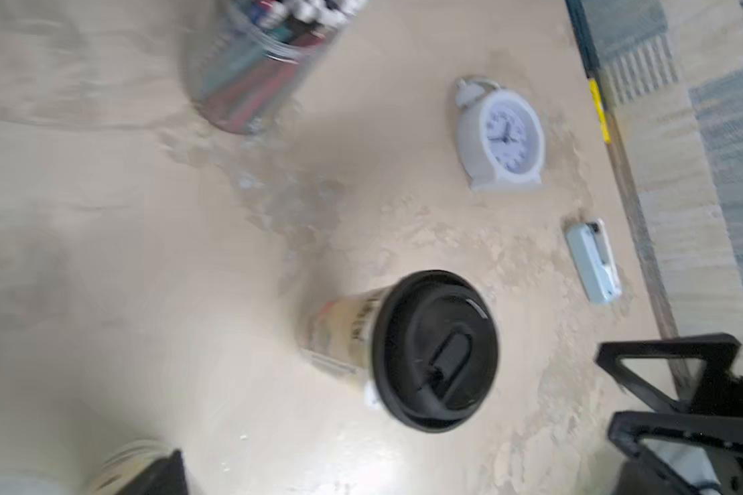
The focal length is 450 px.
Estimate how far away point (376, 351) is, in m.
0.248
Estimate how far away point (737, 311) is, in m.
0.649
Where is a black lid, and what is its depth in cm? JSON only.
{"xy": [433, 331], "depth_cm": 24.7}
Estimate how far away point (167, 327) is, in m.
0.343
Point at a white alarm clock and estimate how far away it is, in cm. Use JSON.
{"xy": [500, 130], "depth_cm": 52.4}
